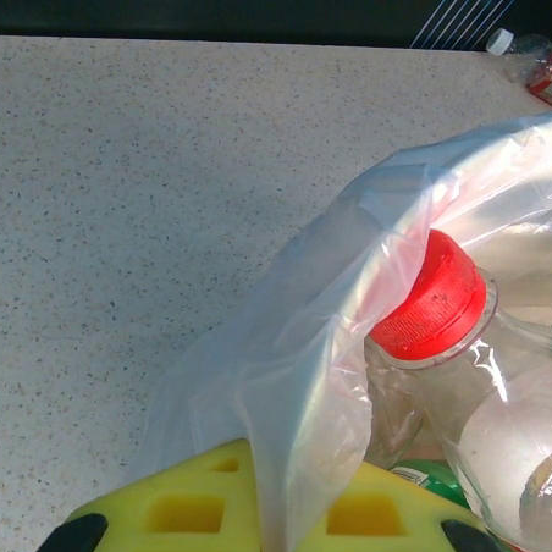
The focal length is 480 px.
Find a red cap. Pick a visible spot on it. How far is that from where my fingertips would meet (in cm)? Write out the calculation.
Where the fingertips would meet: pixel (272, 467), depth ≈ 9.3 cm
Red cap: pixel (443, 305), depth ≈ 10.9 cm
Ahead = object depth - fingertip depth = 10.9 - 9.3 = 1.6 cm
Right of the fingertips ≈ 4.0 cm
Down from the fingertips ≈ -3.1 cm
Distance = sqrt(ahead^2 + right^2 + down^2) = sqrt(1.6^2 + 4.0^2 + (-3.1)^2) = 5.3 cm
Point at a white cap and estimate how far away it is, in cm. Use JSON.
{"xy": [498, 43], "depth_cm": 62.2}
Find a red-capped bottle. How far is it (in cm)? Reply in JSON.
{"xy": [541, 415], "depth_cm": 11.8}
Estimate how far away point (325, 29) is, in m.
0.543
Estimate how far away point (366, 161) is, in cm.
51.4
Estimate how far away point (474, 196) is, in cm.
11.5
